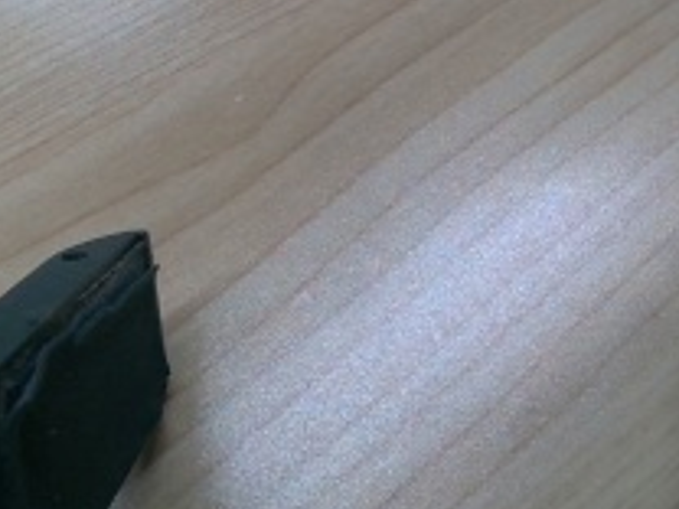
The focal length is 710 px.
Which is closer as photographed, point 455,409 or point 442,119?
point 455,409

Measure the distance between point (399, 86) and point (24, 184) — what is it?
0.065m

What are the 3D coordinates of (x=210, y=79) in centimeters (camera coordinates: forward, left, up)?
(13.0, 2.2, 3.1)

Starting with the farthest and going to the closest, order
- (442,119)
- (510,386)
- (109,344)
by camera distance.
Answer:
(442,119)
(510,386)
(109,344)

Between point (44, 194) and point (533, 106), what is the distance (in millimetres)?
84

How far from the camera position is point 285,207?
0.118m

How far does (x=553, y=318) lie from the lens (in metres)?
0.106

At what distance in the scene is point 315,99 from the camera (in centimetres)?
12.7

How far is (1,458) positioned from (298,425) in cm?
4.5

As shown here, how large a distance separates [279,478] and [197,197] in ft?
0.157

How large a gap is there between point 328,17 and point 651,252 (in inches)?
2.85

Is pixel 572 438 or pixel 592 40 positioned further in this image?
pixel 592 40

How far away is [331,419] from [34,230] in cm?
5.7

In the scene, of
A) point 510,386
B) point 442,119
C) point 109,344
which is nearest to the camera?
point 109,344

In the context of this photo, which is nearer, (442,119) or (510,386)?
(510,386)

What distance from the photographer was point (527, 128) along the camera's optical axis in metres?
0.122

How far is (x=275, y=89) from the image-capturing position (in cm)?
12.8

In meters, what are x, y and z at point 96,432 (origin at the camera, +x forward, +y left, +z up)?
(0.079, 0.026, -0.019)

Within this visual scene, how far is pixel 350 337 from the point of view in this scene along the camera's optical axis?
0.107m

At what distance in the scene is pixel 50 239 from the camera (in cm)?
11.8

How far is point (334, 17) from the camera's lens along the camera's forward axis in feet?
0.442

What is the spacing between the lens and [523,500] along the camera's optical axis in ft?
0.312

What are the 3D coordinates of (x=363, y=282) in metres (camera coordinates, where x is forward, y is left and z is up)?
(0.111, -0.004, -0.004)
